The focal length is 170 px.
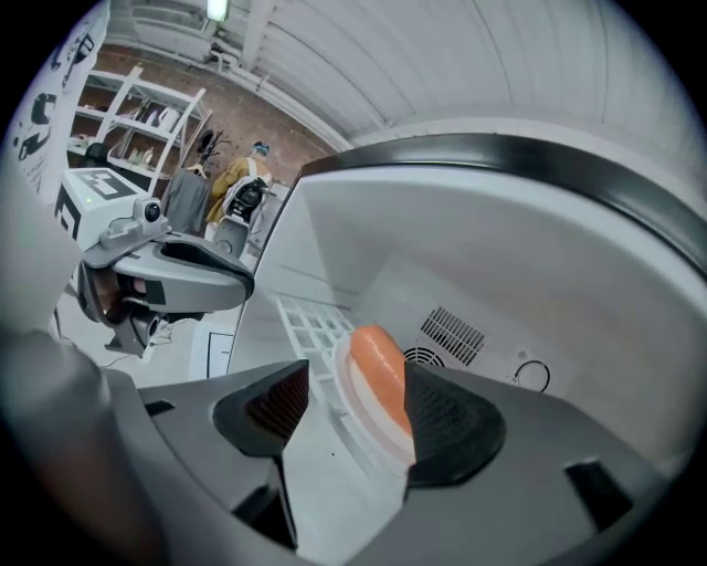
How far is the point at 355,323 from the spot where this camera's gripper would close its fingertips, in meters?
0.19

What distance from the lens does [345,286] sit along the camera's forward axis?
0.29 meters

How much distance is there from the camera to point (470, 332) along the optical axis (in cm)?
19.0

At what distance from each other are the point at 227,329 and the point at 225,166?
248.1 centimetres

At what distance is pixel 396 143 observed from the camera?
0.08m

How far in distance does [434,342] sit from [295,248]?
0.766 ft

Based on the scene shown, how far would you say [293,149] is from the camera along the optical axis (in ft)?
6.75

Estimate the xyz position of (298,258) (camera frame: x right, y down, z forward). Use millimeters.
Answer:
(-77, -30, 218)

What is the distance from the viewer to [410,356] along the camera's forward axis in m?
0.24

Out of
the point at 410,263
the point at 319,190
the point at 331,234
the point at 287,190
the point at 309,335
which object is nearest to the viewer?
the point at 319,190

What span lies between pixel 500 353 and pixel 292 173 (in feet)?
9.65

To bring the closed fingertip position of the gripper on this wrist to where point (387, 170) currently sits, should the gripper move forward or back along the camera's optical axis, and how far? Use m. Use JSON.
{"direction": "back", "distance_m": 0.023}

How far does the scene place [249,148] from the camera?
171.1 centimetres

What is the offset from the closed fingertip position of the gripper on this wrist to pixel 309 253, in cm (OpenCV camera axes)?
(-5.6, -9.0, 11.7)

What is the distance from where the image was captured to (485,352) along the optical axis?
0.17 metres

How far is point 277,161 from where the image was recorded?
2030 millimetres

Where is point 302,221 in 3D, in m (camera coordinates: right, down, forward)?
(-0.067, -0.074, 0.198)

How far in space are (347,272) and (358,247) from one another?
0.151 ft

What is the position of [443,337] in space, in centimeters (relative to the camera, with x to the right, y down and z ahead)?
(12.4, 8.1, 21.2)

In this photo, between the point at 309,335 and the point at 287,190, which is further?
the point at 287,190

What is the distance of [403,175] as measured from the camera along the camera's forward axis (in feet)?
0.25

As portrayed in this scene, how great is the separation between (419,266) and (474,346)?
0.14m

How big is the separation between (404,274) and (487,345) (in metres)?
0.16

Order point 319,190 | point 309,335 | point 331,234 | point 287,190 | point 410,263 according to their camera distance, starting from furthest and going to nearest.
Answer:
point 287,190 > point 410,263 > point 331,234 > point 309,335 > point 319,190

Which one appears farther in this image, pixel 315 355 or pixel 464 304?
pixel 464 304

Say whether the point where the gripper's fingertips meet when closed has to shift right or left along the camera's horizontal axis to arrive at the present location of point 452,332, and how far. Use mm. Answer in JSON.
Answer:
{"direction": "right", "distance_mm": 141}
